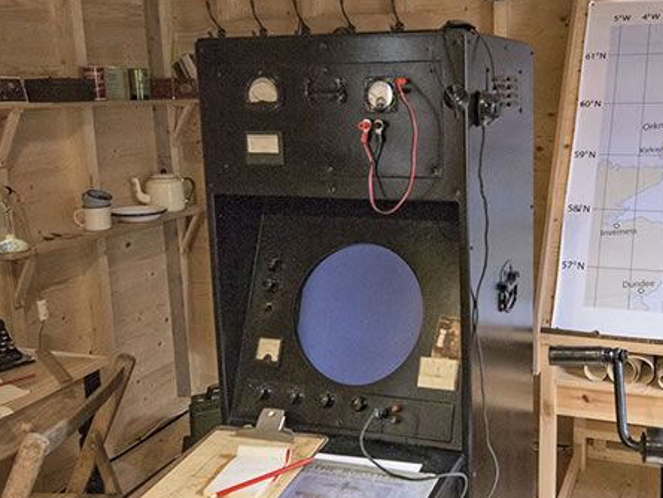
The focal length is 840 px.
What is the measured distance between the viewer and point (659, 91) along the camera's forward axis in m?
2.53

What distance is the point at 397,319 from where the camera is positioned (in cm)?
164

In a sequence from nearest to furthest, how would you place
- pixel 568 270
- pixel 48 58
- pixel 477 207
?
pixel 477 207 → pixel 568 270 → pixel 48 58

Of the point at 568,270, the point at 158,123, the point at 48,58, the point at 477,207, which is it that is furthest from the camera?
the point at 158,123

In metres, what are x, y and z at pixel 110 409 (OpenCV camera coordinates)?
(-0.55, 0.41, 2.22)

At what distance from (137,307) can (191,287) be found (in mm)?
335

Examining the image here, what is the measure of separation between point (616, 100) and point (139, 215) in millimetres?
1753

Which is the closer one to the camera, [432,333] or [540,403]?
[432,333]

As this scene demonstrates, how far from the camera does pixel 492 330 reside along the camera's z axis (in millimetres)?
1630

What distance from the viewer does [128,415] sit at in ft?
11.8

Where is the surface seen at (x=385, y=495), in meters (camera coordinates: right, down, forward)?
(0.09, 0.42, 1.41)

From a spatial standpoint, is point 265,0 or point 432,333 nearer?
point 432,333

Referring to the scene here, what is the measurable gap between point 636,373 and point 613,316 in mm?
173

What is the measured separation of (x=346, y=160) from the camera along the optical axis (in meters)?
1.56

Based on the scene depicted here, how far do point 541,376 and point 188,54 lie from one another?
2.15 metres

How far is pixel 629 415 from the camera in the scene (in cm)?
227

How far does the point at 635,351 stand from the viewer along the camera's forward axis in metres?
2.22

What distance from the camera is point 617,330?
2.28m

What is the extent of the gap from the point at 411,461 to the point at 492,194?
0.52 m

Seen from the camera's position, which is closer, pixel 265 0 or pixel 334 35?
pixel 334 35

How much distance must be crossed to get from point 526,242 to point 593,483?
1.65m

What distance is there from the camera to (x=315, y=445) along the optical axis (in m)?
1.59

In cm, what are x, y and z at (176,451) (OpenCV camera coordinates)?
(-61, 82, 349)
